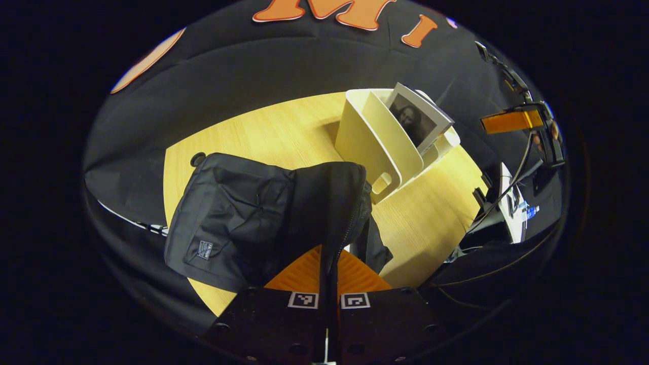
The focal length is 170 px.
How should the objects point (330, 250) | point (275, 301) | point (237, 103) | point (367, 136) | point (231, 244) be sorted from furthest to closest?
point (237, 103) → point (367, 136) → point (231, 244) → point (330, 250) → point (275, 301)

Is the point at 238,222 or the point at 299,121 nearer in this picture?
the point at 238,222

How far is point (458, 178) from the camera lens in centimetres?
51.2

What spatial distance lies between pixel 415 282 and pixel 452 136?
1.775ft

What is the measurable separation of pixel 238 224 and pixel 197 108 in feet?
1.412

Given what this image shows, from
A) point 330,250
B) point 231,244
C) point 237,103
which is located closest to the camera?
point 330,250

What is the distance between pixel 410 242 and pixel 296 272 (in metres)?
0.406

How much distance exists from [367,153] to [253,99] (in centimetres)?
43.6

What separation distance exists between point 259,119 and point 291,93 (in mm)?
169

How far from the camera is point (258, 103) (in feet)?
1.580

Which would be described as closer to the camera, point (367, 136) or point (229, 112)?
point (367, 136)

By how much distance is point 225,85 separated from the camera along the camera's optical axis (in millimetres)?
326

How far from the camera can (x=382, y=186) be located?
418 mm

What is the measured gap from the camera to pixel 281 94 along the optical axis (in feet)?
1.610

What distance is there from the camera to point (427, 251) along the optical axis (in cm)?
37.6

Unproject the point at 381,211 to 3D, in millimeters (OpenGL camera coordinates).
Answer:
(155, -80, -406)

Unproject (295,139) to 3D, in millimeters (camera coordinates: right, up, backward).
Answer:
(-86, 159, -476)

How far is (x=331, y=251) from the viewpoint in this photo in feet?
0.399

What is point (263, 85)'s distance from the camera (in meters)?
0.412

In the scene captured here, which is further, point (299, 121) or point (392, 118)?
point (299, 121)

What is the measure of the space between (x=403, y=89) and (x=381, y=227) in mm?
410

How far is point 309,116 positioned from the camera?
20.76 inches

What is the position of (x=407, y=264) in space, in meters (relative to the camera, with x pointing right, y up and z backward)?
(0.232, -0.248, -0.354)
